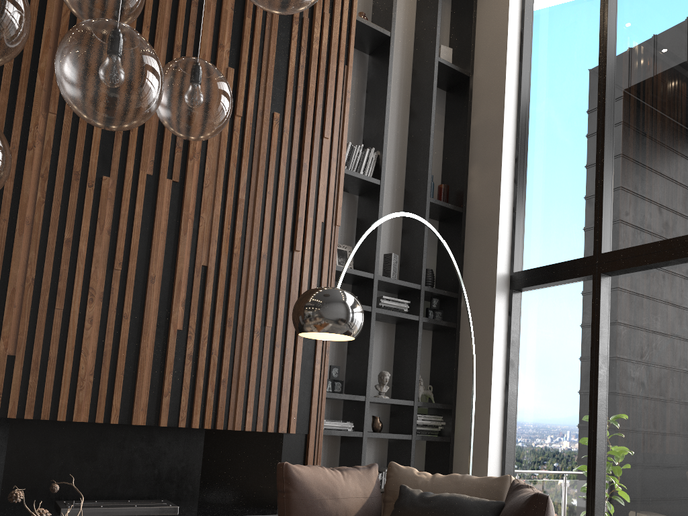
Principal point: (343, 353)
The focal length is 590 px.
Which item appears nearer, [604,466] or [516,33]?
[604,466]

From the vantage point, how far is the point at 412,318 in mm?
5120

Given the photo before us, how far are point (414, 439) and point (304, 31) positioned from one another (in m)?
3.37

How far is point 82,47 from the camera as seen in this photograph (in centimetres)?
126

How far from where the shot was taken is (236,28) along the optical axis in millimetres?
4198

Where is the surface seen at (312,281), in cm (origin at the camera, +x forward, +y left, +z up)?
(441, 23, 54)

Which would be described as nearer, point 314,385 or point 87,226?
point 87,226

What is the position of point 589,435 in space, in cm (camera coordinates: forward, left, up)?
(434, -181, -60)

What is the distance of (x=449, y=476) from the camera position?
11.4ft

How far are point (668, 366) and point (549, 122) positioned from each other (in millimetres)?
2439

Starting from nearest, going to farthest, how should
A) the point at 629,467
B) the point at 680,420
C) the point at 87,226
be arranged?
the point at 87,226 → the point at 680,420 → the point at 629,467

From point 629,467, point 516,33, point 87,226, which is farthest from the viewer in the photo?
point 516,33

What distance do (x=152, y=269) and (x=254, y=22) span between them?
2.02 m

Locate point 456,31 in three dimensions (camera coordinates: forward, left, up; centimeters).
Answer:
(591, -113, 324)

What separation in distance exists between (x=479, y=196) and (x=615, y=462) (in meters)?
2.61

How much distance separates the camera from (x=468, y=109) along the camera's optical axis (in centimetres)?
562

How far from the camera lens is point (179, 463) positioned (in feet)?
14.0

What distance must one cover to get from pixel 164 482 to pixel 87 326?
130 centimetres

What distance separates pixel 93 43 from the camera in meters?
1.26

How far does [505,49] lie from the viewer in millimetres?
5342

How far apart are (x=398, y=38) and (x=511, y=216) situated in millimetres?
2078

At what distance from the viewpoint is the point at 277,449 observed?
13.9ft

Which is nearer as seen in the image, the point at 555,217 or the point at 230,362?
the point at 230,362
